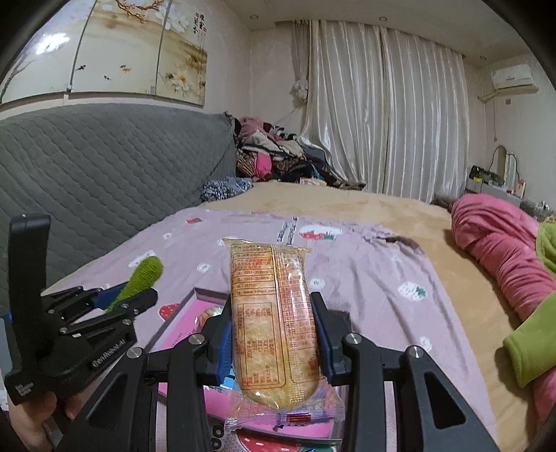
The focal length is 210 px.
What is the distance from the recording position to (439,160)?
1972 millimetres

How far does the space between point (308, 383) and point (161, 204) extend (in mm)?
1028

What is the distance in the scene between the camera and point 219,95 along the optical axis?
1637 millimetres

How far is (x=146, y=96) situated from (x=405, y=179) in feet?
8.87

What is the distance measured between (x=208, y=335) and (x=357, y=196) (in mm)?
1349

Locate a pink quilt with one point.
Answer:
(496, 243)

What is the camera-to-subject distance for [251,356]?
0.270 ft

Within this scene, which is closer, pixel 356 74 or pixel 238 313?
pixel 238 313

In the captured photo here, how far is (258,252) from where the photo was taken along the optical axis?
0.383 ft

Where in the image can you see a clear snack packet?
(275,323)

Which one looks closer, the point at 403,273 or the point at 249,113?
the point at 403,273

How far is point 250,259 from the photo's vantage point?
0.373ft

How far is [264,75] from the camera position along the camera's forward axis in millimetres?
2125

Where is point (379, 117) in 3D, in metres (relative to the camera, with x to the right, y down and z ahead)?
(1.213, -1.468, 1.963)

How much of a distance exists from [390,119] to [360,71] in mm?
702

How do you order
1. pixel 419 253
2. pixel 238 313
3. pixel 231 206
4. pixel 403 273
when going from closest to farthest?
pixel 238 313
pixel 403 273
pixel 419 253
pixel 231 206

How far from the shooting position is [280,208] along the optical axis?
100.2 centimetres

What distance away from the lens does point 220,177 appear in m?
1.41

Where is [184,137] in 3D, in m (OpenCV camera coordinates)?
(-0.528, -0.607, 1.036)
